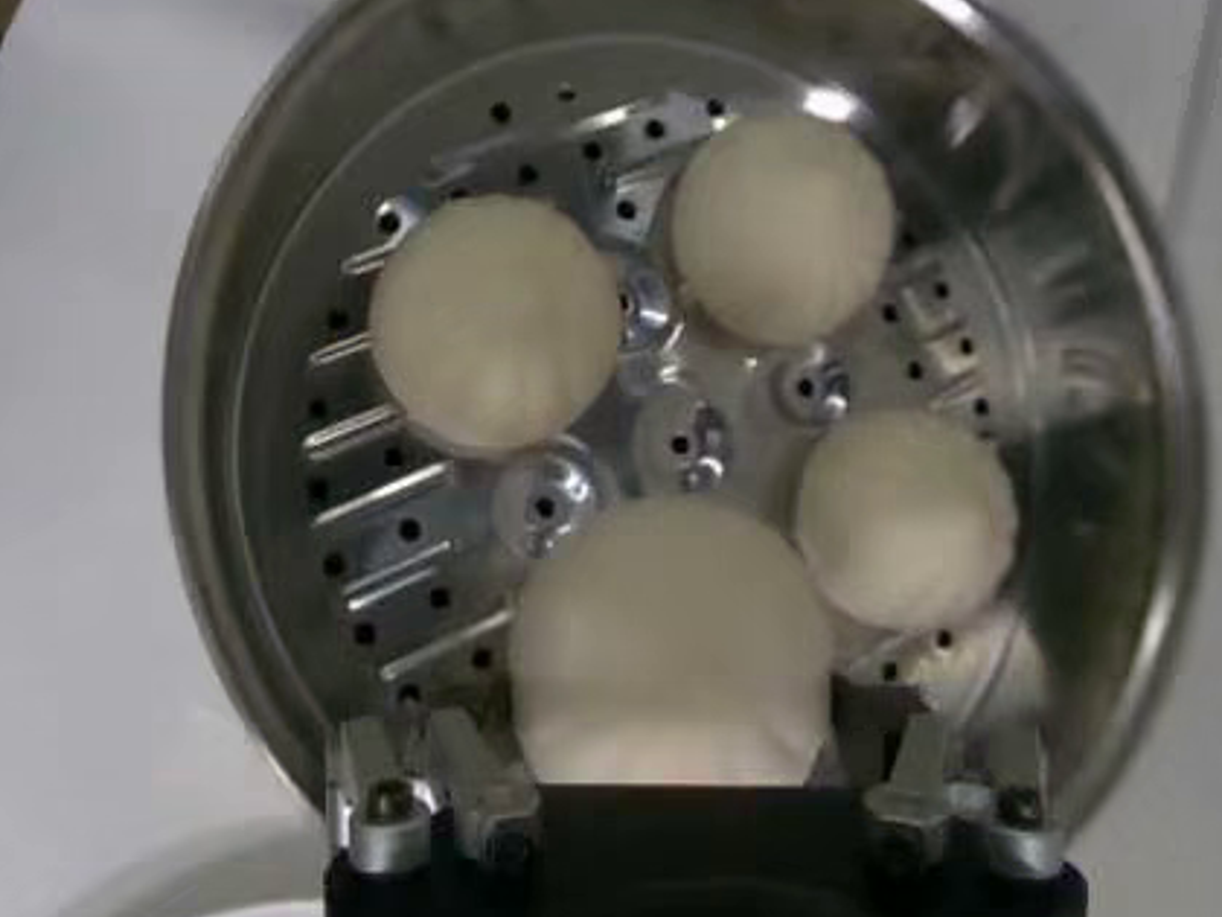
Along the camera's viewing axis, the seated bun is 0.291 m out.
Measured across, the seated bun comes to 0.069 m.
